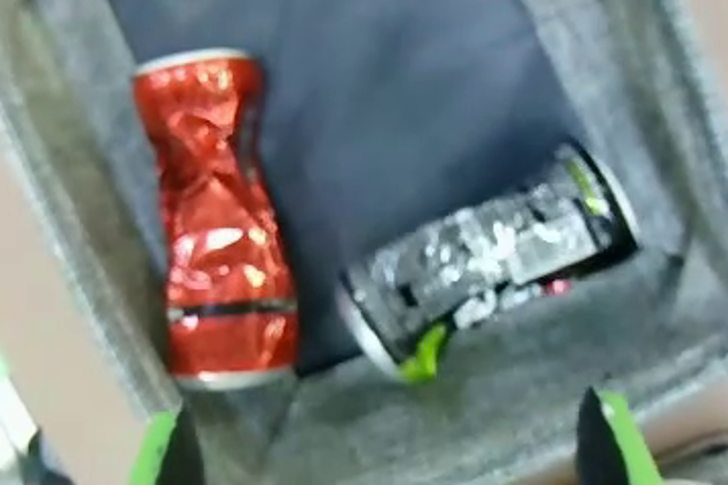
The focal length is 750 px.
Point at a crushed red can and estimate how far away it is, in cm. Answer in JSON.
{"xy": [217, 217], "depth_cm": 27.0}
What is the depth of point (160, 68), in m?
0.258
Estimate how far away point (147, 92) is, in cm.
26.0
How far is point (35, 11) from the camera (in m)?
0.298
